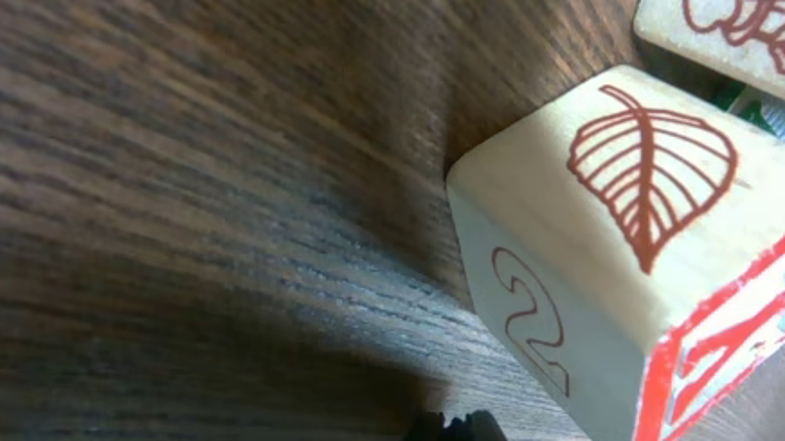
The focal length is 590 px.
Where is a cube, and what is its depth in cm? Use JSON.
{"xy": [649, 222], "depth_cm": 5.4}
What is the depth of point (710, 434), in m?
0.23
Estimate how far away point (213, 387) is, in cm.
6.3
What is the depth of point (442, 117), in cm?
6.1
